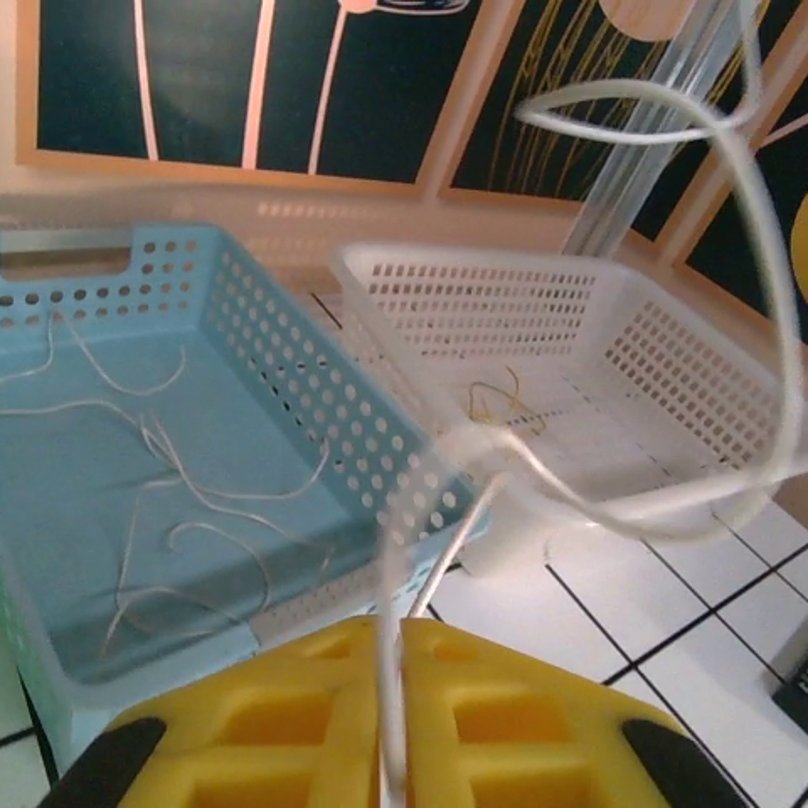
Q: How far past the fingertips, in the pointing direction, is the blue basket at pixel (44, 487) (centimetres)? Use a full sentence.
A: To be level with the blue basket at pixel (44, 487), the gripper must still advance 22.4 cm.
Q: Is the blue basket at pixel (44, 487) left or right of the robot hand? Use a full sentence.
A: The blue basket at pixel (44, 487) is positioned to the gripper's left.
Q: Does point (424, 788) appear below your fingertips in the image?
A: Yes.
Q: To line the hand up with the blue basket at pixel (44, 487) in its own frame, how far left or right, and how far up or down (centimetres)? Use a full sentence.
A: The alignment correction needed for the blue basket at pixel (44, 487) in the tool frame is 18.0 cm left and 12.0 cm down.
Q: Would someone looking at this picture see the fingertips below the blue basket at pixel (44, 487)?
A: Yes.
